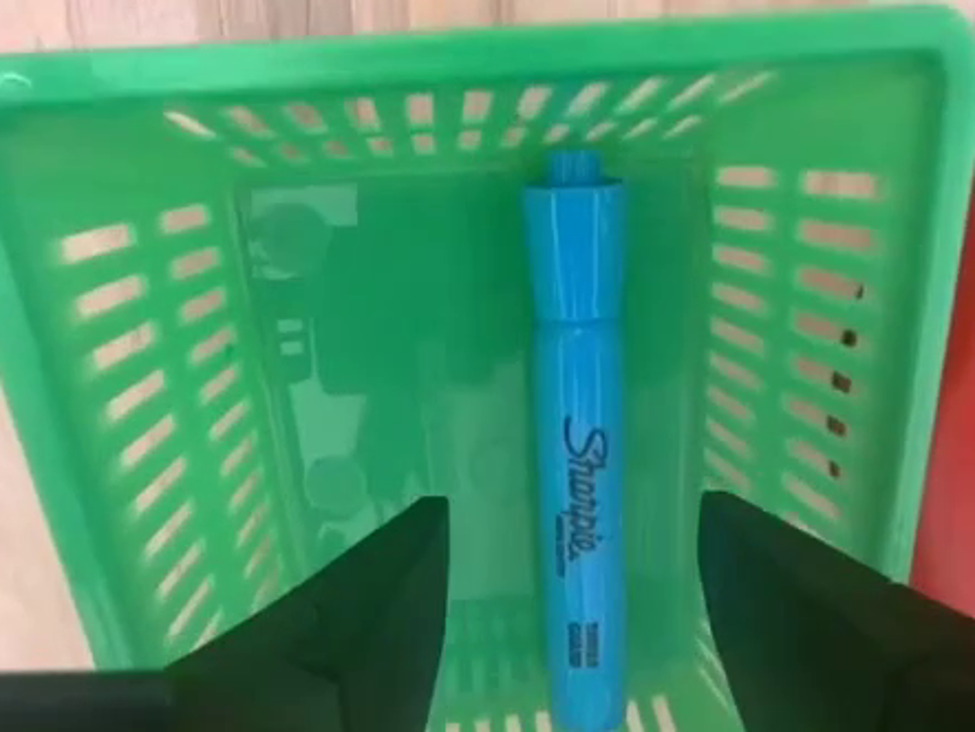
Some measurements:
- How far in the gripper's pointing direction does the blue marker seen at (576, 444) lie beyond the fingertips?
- About 1.0 inches along the axis.
